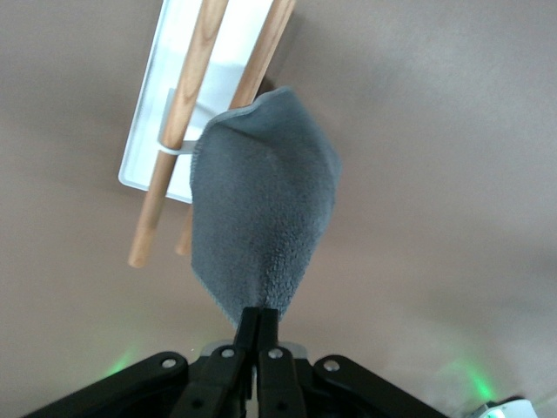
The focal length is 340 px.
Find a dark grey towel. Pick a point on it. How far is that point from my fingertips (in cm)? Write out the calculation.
Where the fingertips would meet: pixel (260, 340), depth ≈ 16.4 cm
Dark grey towel: pixel (265, 165), depth ≈ 21.0 cm
Forward = object depth − fingertip depth = 21.0 − 16.4 = 4.6 cm
Right of the fingertips ≈ 0.1 cm
Down from the fingertips ≈ -9.1 cm
Distance = √(forward² + right² + down²) = √(4.6² + 0.1² + (-9.1)²) = 10.2 cm
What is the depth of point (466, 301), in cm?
63.2
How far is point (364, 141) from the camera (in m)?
0.407
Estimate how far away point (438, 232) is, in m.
0.516
